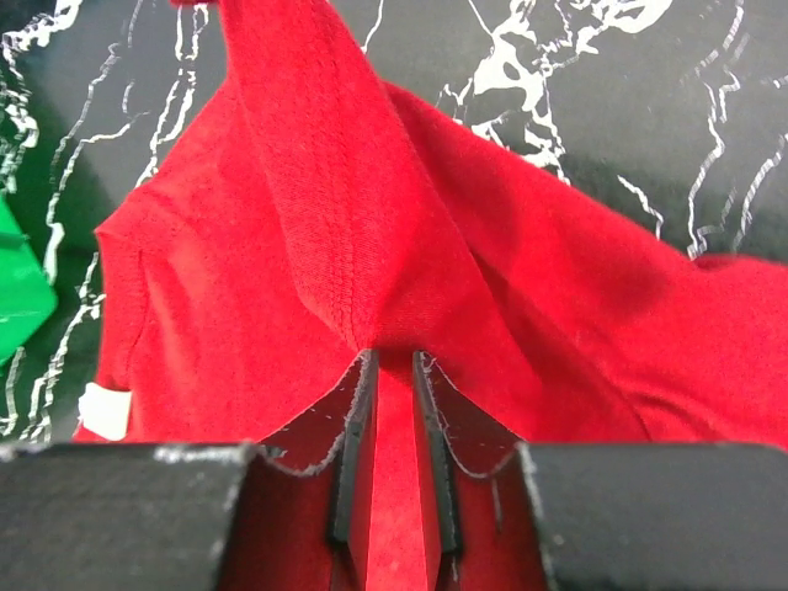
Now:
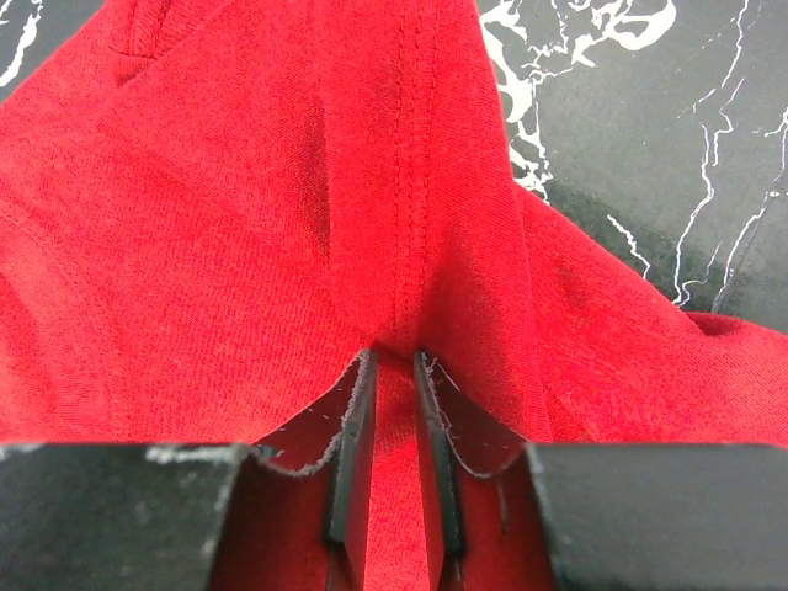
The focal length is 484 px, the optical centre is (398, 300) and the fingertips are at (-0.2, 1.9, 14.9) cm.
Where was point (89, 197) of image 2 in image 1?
[220, 206]
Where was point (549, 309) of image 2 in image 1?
[561, 272]
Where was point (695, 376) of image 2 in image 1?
[700, 317]
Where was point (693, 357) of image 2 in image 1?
[697, 301]
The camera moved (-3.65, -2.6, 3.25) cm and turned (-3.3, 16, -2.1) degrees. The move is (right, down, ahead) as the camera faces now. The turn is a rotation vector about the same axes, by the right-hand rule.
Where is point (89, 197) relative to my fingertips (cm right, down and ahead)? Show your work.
Match in image 1: (220, 206)
Lens distortion: small
Without the rotation = (220, 206) rotated by (3.3, -16, 2.1) degrees = (45, 148)
Parallax in y = 148 − 197 = -49 px
Pixels from centre = 148 − 300 = -152 px
Depth = (focal length × move down − pixels from centre × move ahead) / parallax = (484 × (-2.6) − (-152) × 3.25) / (-49) = (-1258.4 − (-494)) / (-49) = -764.4 / (-49) = 15.6 cm
Right of the camera ≈ -10.1 cm
Down from the camera ≈ -3.4 cm
From the fingertips = (right, down, depth) − fingertips = (-10.1, -3.4, 15.6) − (-0.2, 1.9, 14.9) = (-9.9, -5.3, 0.7) cm
Would closing now pinch that exact spot? no
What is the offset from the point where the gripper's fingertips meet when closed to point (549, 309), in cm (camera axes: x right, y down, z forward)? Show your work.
Match in image 1: (561, 272)
Lens distortion: small
Without the rotation = (561, 272) rotated by (3.3, -16, 2.1) degrees = (422, 249)
Parallax in x = 422 − 549 = -127 px
Pixels from centre = 422 − 398 = 24 px
Depth = (focal length × move right − pixels from centre × move ahead) / parallax = (484 × (-3.65) − 24 × 3.25) / (-127) = (-1766.6 − 78) / (-127) = -1844.6 / (-127) = 14.5 cm
Right of the camera = (x − centre x) × depth / focal length = (549 − 398) × 14.5 / 484 = 4.5 cm
Down from the camera = (y − centre y) × depth / focal length = (309 − 300) × 14.5 / 484 = 0.3 cm
From the fingertips = (right, down, depth) − fingertips = (4.5, 0.3, 14.5) − (-0.2, 1.9, 14.9) = (4.7, -1.6, -0.4) cm
Would closing now pinch that exact spot? maybe
